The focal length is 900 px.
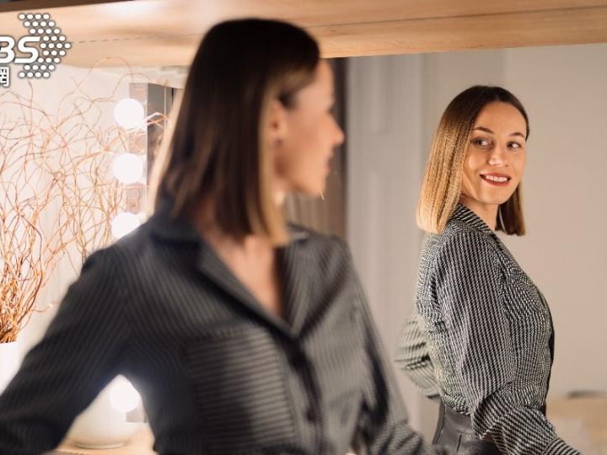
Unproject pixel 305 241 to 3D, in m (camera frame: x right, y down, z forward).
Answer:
(0.00, 0.02, 1.19)

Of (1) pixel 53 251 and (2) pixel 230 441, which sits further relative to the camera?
(1) pixel 53 251

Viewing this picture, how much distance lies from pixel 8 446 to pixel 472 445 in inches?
36.6

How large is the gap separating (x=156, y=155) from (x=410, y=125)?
32.1 inches

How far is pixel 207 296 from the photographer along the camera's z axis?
1078mm

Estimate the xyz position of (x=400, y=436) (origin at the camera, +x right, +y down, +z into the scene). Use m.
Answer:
(0.13, 0.29, 1.24)

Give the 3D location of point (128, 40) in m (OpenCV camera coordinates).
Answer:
(-0.40, -0.43, 2.08)

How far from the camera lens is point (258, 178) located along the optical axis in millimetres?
1039

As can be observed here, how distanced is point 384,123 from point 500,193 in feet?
3.77

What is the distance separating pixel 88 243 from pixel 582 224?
130 centimetres

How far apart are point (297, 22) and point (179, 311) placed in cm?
93

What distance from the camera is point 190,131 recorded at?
1074 mm

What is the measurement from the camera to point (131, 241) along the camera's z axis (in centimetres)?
110

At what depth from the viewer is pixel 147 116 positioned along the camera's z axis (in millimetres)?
2363

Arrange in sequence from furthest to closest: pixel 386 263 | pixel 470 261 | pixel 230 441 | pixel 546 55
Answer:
pixel 386 263 → pixel 546 55 → pixel 470 261 → pixel 230 441

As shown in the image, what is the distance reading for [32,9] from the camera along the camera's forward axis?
1837 millimetres

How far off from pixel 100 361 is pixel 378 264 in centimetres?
191

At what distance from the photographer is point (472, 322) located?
5.23ft

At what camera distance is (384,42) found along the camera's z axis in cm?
196

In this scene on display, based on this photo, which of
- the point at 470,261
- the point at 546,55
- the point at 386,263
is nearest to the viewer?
the point at 470,261

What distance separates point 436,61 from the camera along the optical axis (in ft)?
8.06

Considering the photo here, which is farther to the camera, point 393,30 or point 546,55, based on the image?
point 546,55
